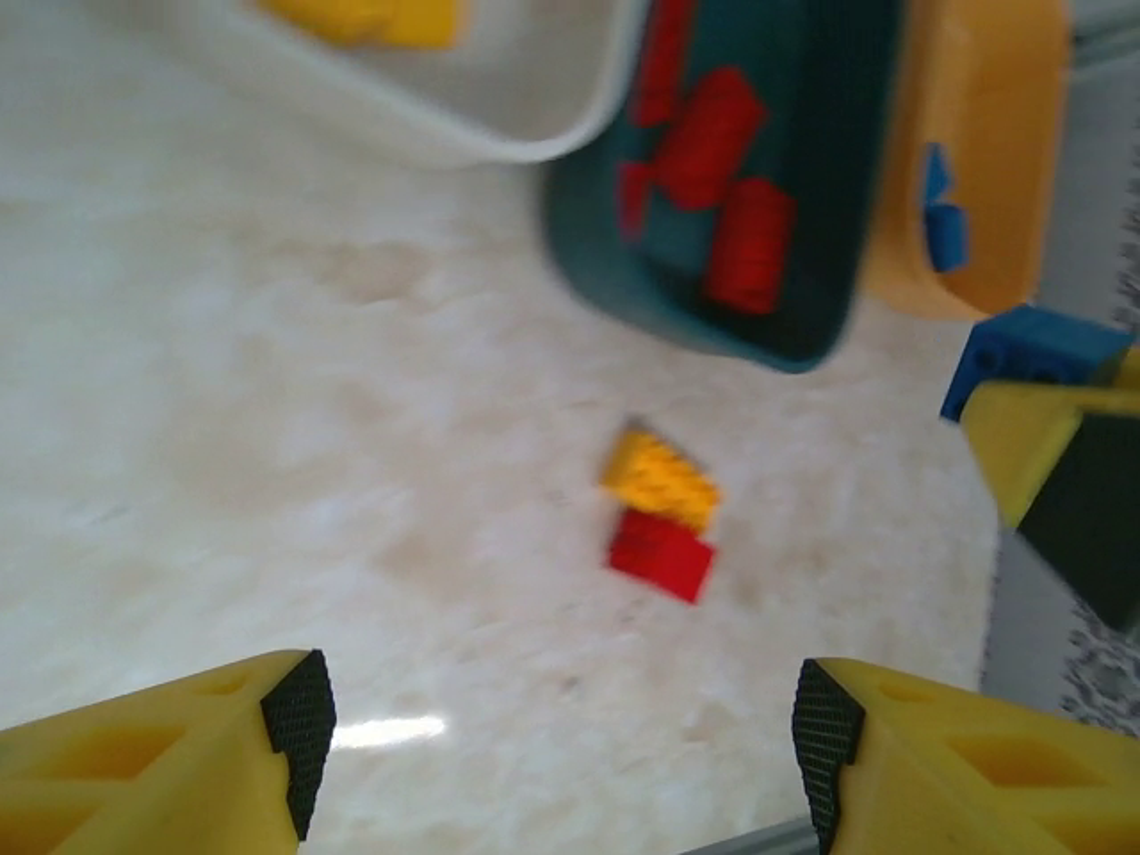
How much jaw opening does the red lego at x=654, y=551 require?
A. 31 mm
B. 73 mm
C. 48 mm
A
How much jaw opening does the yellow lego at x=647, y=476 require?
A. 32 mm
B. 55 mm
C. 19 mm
A
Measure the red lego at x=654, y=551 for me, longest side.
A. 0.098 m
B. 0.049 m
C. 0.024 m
B
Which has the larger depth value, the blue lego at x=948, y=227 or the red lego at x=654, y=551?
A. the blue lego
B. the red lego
A
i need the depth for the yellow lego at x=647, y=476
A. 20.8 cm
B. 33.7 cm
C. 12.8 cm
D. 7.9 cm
B
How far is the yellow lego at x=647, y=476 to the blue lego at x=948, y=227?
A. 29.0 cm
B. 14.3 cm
A
